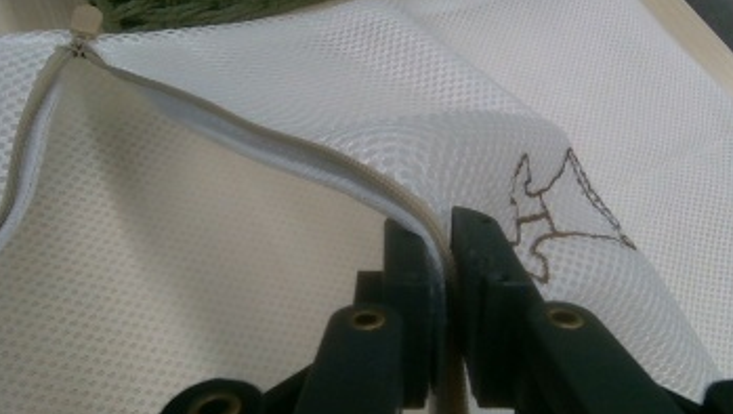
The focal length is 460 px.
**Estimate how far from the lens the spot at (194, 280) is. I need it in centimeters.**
~20.4 centimeters

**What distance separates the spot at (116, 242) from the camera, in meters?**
~0.205 meters

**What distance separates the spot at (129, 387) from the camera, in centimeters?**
~18.3 centimeters

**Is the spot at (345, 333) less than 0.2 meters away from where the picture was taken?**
yes

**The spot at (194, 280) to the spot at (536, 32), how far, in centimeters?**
~27.7 centimeters

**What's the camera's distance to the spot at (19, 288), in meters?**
~0.191 meters

